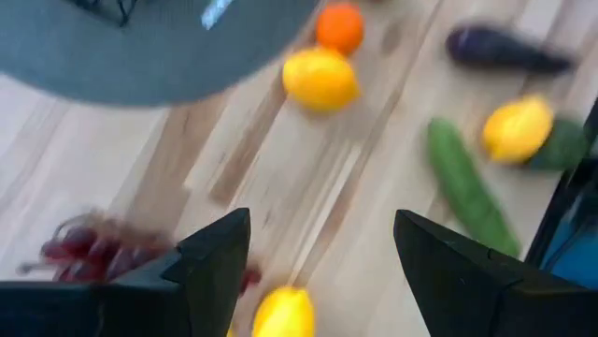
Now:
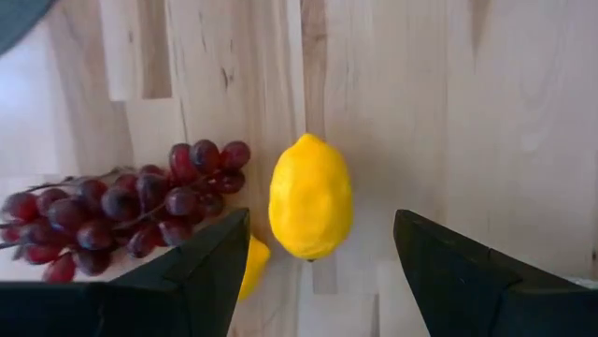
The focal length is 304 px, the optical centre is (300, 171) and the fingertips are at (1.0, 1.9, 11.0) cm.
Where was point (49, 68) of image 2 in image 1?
[149, 140]
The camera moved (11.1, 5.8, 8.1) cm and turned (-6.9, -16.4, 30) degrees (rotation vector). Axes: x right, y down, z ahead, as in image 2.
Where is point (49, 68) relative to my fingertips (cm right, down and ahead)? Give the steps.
In image 1: (149, 140)
Lens distortion: small
Without the rotation = (149, 140) rotated by (6.9, 16.4, -30) degrees = (238, 161)
Disparity in x = 238 - 49 = 189 px
Pixels from centre = 238 - 300 = -62 px
Depth = (focal length · move right - pixels from centre · move ahead) / disparity = (304 · 11.1 - (-62) · 8.1) / 189 = (3374.4 - (-502.2)) / 189 = 3876.6 / 189 = 20.5 cm
Right of the camera ≈ -17.2 cm
Down from the camera ≈ -7.0 cm
From the fingertips = (right, down, depth) - fingertips = (-17.2, -7.0, 20.5) - (1.0, 1.9, 11.0) = (-18.2, -8.9, 9.5) cm
Would the fingertips close on that exact spot? no
